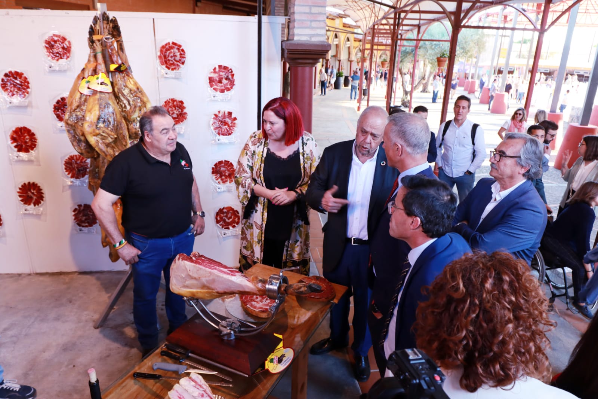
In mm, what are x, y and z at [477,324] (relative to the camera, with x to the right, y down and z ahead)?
(504, 354, 1107)

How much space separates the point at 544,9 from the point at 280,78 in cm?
711

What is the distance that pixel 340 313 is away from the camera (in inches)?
116

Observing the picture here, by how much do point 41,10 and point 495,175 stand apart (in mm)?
4063

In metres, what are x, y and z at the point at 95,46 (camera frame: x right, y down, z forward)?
(-1.48, -1.11, 2.85)

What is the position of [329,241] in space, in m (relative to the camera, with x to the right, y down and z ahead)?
(0.21, 0.29, 2.70)

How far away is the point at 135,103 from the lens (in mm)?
2994

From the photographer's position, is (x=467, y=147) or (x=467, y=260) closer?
(x=467, y=260)

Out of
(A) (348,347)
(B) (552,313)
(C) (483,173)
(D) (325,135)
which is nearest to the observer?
(A) (348,347)

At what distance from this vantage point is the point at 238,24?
374 centimetres

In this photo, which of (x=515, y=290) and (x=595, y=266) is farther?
(x=595, y=266)

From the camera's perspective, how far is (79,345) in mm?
3188

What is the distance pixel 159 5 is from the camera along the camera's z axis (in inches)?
264

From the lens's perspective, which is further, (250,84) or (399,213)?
(250,84)

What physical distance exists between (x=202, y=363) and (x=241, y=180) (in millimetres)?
1578

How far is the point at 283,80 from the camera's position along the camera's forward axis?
686 cm

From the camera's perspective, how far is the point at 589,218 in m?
3.41

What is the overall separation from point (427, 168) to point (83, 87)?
8.16 ft

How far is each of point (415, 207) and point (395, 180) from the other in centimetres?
79

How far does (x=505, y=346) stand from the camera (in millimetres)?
1086

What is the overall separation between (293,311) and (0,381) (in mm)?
1961

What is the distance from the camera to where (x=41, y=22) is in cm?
356

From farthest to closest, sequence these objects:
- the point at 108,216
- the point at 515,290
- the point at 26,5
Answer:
the point at 26,5 → the point at 108,216 → the point at 515,290
